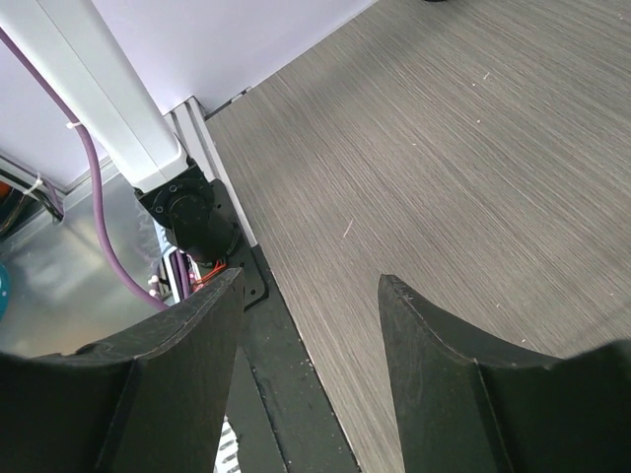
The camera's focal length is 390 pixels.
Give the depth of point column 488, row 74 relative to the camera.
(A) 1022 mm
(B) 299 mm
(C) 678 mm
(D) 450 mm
(D)
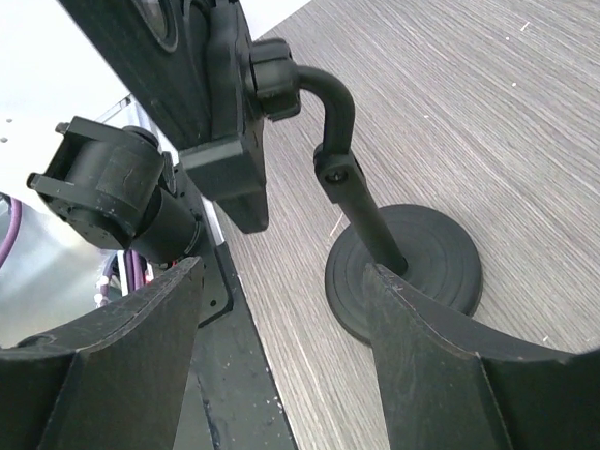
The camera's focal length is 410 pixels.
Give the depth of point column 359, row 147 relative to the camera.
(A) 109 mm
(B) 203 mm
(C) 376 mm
(C)
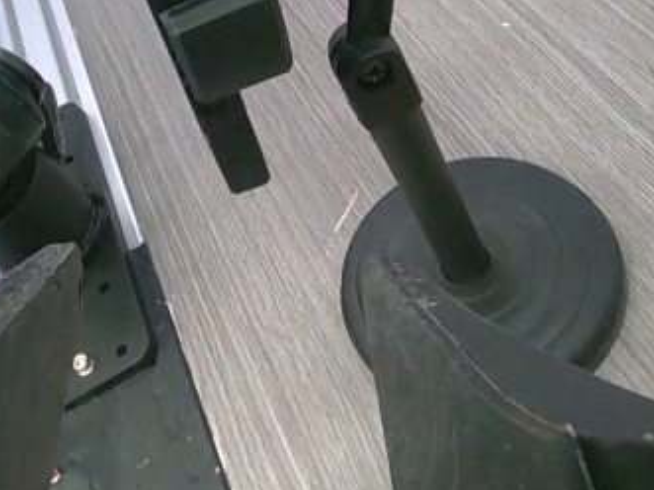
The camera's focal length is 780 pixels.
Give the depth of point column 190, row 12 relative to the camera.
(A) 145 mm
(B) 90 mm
(A)
